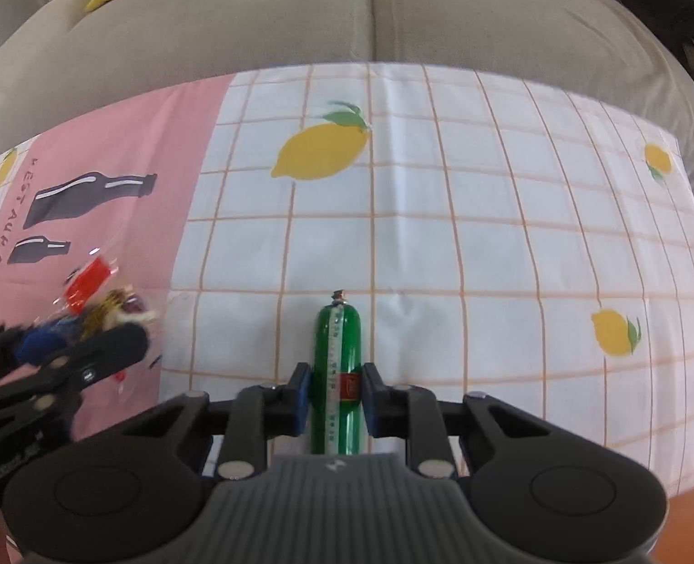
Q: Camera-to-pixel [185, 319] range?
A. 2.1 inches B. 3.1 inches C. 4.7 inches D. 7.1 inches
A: D.
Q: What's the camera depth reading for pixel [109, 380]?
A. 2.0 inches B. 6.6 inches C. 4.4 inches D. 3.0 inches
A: B.
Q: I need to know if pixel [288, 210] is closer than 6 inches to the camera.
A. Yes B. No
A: B.
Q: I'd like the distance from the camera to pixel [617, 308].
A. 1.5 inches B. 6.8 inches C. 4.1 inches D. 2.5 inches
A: B.
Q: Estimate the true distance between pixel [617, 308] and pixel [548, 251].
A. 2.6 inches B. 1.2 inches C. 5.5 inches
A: A.
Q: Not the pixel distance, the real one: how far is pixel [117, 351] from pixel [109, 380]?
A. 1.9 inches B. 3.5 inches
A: B.
